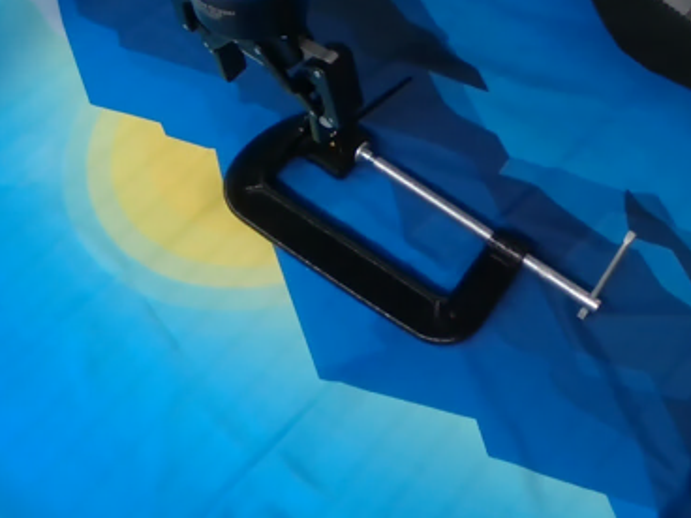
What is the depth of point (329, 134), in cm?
60.7
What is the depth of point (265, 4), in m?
0.502
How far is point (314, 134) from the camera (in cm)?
61.1
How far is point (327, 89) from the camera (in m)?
0.542
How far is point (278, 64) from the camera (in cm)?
55.9
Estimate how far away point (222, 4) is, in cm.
49.8
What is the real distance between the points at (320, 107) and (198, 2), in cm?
10.9
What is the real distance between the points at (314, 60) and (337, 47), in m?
0.018
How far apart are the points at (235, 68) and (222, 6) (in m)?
0.151
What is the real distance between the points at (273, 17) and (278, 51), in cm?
3.9
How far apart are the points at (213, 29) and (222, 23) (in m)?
0.013
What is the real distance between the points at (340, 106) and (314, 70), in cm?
4.6
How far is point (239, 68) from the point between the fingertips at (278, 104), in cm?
4.3
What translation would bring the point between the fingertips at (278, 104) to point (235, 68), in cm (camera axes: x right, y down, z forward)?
-3.3, -2.7, 0.6
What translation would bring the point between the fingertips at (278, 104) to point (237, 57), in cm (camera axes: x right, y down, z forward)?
-3.1, -3.5, 0.1
